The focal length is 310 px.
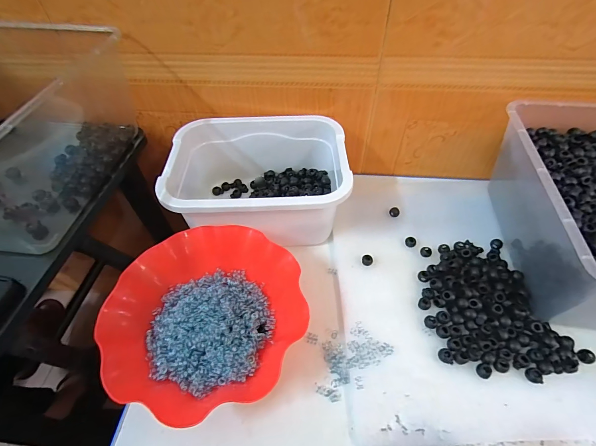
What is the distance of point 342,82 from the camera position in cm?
46.0

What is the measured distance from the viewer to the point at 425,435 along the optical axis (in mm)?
326

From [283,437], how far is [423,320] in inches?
8.30

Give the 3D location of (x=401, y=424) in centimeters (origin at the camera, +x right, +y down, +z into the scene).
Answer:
(10.9, 21.3, 33.2)

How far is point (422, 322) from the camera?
0.393m

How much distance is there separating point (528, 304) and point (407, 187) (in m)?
0.248

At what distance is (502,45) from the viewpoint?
1.324ft

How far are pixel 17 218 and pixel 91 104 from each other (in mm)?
242

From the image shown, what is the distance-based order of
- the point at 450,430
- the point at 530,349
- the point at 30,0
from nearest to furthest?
the point at 450,430 → the point at 530,349 → the point at 30,0

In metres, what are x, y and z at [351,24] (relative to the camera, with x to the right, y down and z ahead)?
(0.067, -0.249, 0.396)

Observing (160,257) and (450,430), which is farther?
(160,257)

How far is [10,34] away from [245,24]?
33.4 centimetres

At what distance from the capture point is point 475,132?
0.501 metres

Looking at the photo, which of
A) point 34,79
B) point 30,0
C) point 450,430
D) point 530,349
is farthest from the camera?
point 34,79

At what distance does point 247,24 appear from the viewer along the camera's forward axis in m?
0.413

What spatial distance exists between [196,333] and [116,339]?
0.094 m

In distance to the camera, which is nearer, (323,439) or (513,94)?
(323,439)

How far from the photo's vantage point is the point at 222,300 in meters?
0.395

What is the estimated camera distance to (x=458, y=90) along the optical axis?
44.9 centimetres

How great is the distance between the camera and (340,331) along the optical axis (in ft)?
1.308

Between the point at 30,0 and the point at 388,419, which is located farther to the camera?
the point at 30,0

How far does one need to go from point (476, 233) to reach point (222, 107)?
1.462 ft

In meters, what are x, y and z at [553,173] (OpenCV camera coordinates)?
(0.345, -0.068, 0.425)
